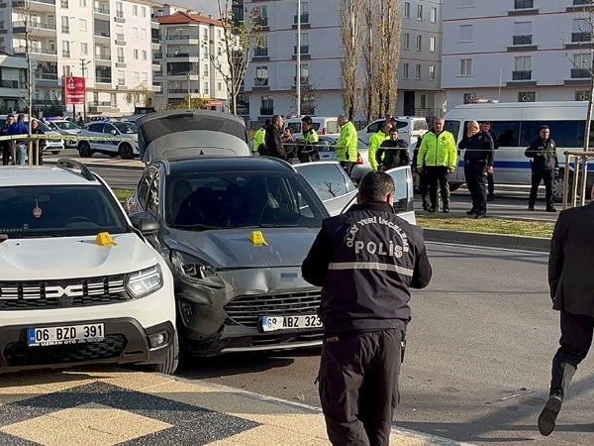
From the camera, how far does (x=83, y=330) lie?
6045mm

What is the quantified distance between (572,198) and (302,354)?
29.9ft

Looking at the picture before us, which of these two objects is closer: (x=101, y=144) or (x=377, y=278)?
(x=377, y=278)

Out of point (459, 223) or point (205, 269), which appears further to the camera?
point (459, 223)

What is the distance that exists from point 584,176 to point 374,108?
42.5m

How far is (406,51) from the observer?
242 feet

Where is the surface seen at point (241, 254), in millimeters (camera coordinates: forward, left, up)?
(7159, 448, -250)

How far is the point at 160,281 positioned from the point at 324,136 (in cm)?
2441

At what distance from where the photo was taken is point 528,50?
63.7 meters

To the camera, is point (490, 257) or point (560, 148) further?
point (560, 148)

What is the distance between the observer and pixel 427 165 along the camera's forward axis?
56.9ft

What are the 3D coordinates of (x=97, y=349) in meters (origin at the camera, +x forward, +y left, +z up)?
(6.18, 1.38, -0.88)

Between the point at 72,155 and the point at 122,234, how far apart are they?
118ft

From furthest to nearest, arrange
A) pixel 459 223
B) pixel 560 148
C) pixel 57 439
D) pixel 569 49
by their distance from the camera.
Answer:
pixel 569 49
pixel 560 148
pixel 459 223
pixel 57 439

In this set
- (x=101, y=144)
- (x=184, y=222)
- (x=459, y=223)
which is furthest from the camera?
(x=101, y=144)

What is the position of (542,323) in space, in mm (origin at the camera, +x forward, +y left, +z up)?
(8897, -2418, -992)

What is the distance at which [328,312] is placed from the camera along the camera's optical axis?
4243mm

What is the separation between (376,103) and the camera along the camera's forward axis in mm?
56357

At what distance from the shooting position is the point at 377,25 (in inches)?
2256

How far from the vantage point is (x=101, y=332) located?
20.0 feet

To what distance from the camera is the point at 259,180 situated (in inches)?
339

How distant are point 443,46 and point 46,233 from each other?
2496 inches

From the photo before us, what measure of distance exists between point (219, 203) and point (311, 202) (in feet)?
2.85
